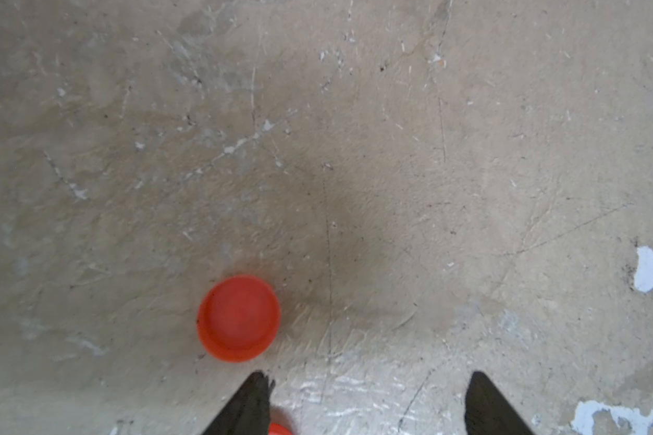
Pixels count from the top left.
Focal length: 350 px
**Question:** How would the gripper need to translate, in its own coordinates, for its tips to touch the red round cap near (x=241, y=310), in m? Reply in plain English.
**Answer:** To get to the red round cap near (x=241, y=310): 0.044 metres left, 0.001 metres up and 0.028 metres forward.

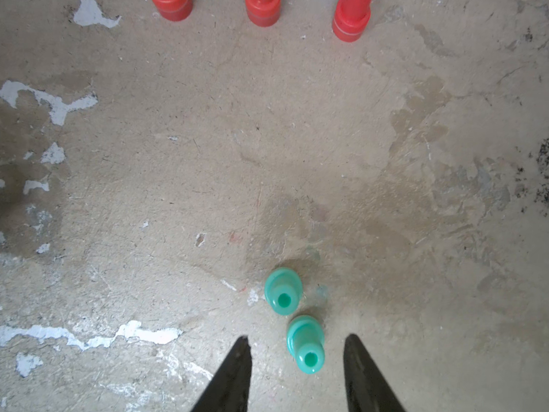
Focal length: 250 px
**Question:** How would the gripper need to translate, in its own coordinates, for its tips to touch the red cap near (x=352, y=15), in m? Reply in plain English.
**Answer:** To get to the red cap near (x=352, y=15): 0.039 metres right, 0.125 metres up and 0.154 metres forward.

